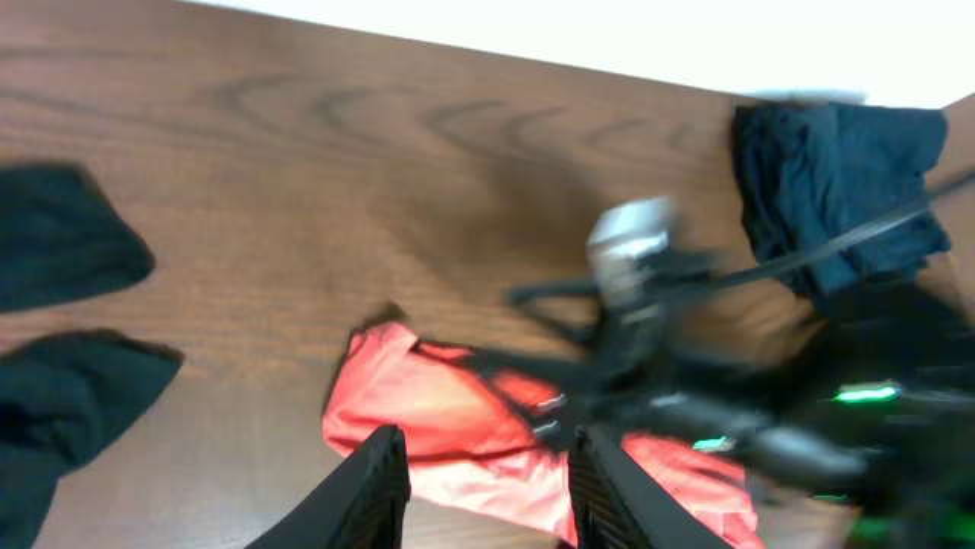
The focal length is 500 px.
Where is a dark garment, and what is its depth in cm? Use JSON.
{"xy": [76, 256], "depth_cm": 37.0}
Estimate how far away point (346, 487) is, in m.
0.07
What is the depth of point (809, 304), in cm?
67.0
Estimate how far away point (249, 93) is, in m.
0.47
